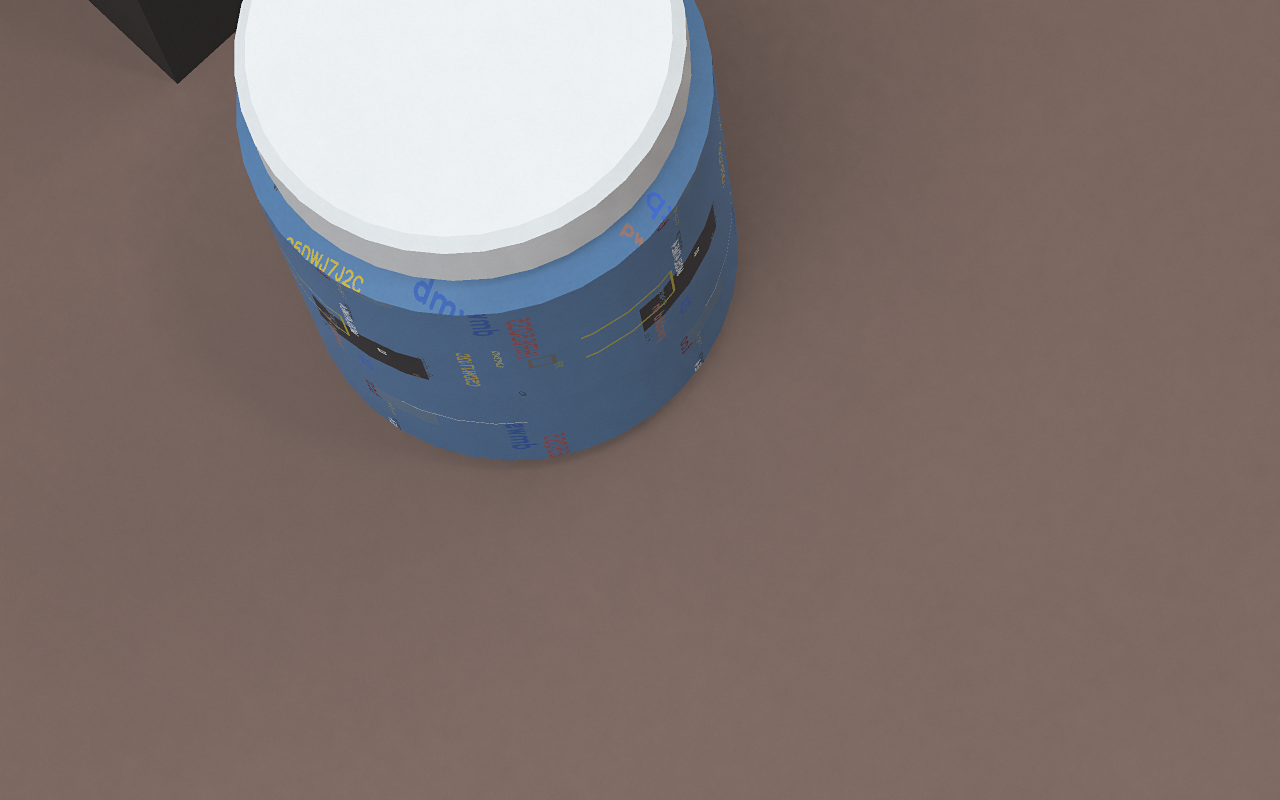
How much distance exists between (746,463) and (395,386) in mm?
66

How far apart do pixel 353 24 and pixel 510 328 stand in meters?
0.053

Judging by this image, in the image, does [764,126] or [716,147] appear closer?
[716,147]

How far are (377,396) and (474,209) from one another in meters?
0.082

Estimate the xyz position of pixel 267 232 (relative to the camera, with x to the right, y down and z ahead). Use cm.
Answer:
(-6.7, -3.0, 65.8)

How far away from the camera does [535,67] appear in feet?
1.835

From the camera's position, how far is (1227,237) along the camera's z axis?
2.111ft

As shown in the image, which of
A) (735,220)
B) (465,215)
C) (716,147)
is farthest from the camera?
(735,220)

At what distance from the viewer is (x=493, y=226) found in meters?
0.551

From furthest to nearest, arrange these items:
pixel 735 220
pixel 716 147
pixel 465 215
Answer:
pixel 735 220, pixel 716 147, pixel 465 215

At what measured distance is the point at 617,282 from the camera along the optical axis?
1.885 ft

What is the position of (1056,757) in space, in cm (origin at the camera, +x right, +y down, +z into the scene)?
(7.0, 6.0, 61.4)

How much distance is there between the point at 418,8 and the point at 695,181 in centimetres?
5.2

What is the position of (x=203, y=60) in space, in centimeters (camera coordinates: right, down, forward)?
(-8.0, -6.2, 67.1)

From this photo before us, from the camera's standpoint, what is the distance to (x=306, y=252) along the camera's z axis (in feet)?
1.880

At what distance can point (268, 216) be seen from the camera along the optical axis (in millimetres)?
578

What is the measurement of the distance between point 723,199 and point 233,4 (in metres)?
0.111

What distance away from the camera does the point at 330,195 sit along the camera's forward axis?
55.5 centimetres

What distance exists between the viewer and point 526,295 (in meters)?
0.567

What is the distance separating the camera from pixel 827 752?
2.027 feet

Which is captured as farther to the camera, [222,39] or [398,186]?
[222,39]

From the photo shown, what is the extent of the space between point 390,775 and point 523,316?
0.096 m
